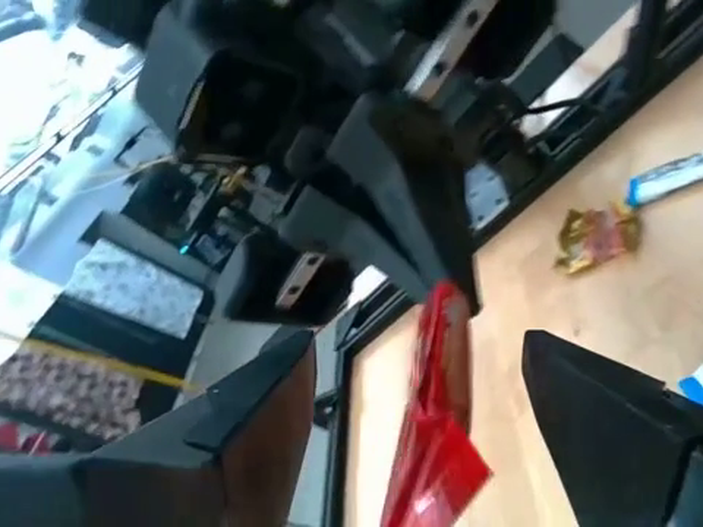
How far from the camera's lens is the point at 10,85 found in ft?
14.12

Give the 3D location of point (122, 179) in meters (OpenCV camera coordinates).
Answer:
(-2.246, -0.828, 4.839)

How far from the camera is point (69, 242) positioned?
472.7 centimetres

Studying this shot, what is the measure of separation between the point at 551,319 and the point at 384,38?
33.0 centimetres

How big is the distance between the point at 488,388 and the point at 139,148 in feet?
16.76

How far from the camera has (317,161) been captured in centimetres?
19.5

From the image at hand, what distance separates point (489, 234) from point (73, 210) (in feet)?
16.48

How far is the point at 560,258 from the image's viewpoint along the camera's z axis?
0.44 m

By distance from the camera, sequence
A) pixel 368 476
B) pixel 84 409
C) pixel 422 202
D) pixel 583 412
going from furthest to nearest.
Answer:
pixel 84 409, pixel 368 476, pixel 422 202, pixel 583 412

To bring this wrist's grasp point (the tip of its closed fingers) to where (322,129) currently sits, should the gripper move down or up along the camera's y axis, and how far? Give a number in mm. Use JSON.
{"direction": "up", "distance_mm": 73}

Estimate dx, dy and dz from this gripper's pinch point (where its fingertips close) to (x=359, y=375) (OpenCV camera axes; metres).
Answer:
(-0.006, 0.139, 0.564)

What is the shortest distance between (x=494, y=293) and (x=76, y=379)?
4.83 m

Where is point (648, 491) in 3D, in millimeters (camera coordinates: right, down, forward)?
(41, 31, 61)

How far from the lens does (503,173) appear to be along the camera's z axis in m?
0.52

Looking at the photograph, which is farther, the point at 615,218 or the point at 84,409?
the point at 84,409

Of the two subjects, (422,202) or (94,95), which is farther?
(94,95)

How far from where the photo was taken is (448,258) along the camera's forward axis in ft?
0.52

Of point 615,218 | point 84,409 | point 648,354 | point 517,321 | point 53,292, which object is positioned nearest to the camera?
point 648,354

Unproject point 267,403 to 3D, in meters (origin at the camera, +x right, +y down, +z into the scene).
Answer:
(-0.012, 0.021, 0.071)

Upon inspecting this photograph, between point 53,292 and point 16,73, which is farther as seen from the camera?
point 53,292

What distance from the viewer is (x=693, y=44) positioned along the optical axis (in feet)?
1.34

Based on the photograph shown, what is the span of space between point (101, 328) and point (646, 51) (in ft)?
18.01

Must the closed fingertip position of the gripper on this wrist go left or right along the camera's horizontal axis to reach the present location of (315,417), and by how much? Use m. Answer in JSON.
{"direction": "left", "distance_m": 0.025}

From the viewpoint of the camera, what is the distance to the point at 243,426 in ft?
0.21

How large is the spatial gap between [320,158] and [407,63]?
0.164 feet

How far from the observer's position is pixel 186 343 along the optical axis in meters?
5.51

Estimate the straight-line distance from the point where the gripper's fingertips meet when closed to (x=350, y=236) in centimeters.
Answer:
8.5
